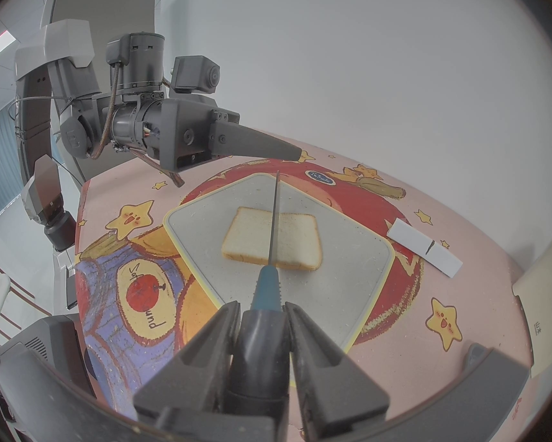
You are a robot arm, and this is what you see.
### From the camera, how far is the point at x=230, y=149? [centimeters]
~12.2 cm

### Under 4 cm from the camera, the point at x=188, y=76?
nope

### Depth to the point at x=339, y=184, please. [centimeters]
~31.0 cm

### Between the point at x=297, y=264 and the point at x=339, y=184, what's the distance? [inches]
~8.5 in

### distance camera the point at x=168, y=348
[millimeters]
~98 mm

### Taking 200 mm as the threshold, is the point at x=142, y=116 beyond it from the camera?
nope

